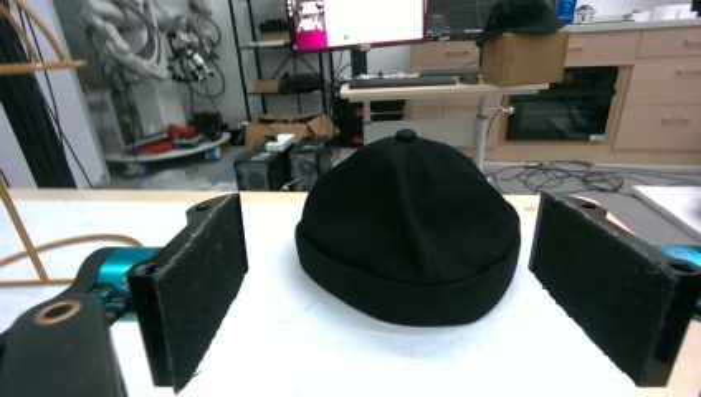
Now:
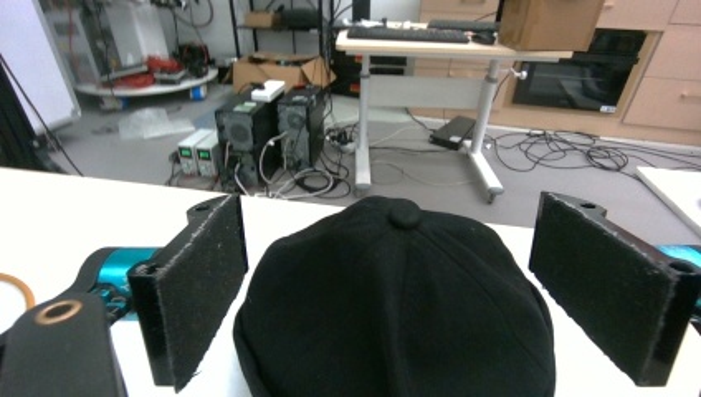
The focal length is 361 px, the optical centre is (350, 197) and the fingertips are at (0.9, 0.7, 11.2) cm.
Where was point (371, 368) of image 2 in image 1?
[392, 223]
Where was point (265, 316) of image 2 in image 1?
[316, 220]
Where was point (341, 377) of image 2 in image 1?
[374, 235]
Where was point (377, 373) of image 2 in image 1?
[397, 224]
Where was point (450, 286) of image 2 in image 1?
[438, 171]
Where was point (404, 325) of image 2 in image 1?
[411, 195]
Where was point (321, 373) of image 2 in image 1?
[360, 236]
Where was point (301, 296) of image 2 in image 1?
[341, 199]
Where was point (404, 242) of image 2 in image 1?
[406, 147]
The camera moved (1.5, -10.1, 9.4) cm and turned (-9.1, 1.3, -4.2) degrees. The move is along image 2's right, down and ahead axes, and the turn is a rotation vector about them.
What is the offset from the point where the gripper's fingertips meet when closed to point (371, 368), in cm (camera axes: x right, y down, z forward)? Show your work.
Match in image 1: (392, 223)
Lens distortion: small
Corrected for the turn = (392, 223) rotated by (9.1, -1.3, 4.2) degrees = (384, 168)
Shift in y = 168 − 368 = -200 px
Pixels from centre = 168 − 197 = -29 px
Depth = (focal length × move down − pixels from centre × move ahead) ÷ shift = (361 × (-10.1) − (-29) × 9.4) ÷ (-200) = (-3646.1 − (-272.6)) ÷ (-200) = -3373.5 ÷ (-200) = 16.9 cm
Right of the camera = (x − centre x) × depth ÷ focal length = (371 − 350) × 16.9 ÷ 361 = 1.0 cm
Down from the camera = (y − centre y) × depth ÷ focal length = (368 − 197) × 16.9 ÷ 361 = 8.0 cm
From the fingertips = (right, down, depth) − fingertips = (1.0, 8.0, 16.9) − (0.9, 0.7, 11.2) = (0.1, 7.3, 5.7) cm
Between the fingers? no
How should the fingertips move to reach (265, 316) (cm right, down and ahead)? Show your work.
Match in image 1: (316, 220)
Lens distortion: small
Corrected for the turn = (316, 220) rotated by (9.1, -1.3, 4.2) degrees = (308, 160)
Shift in y = 160 − 316 = -156 px
Pixels from centre = 160 − 197 = -37 px
Depth = (focal length × move down − pixels from centre × move ahead) ÷ shift = (361 × (-10.1) − (-37) × 9.4) ÷ (-156) = (-3646.1 − (-347.8)) ÷ (-156) = -3298.3 ÷ (-156) = 21.1 cm
Right of the camera = (x − centre x) × depth ÷ focal length = (265 − 350) × 21.1 ÷ 361 = -5.0 cm
Down from the camera = (y − centre y) × depth ÷ focal length = (316 − 197) × 21.1 ÷ 361 = 7.0 cm
From the fingertips = (right, down, depth) − fingertips = (-5.0, 7.0, 21.1) − (0.9, 0.7, 11.2) = (-5.9, 6.3, 9.9) cm
Between the fingers? no
